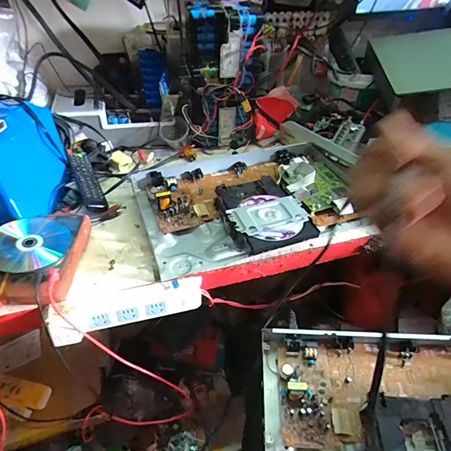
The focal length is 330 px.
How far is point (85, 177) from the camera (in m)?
0.64
